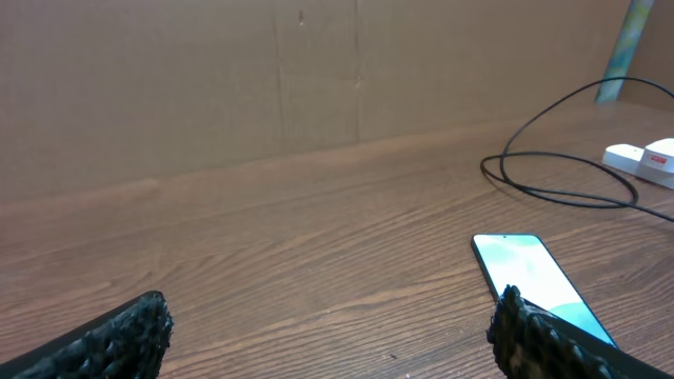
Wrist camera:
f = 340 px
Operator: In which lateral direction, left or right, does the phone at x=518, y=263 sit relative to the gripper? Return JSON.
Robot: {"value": "right"}
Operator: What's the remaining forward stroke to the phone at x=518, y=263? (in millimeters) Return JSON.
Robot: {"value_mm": 210}
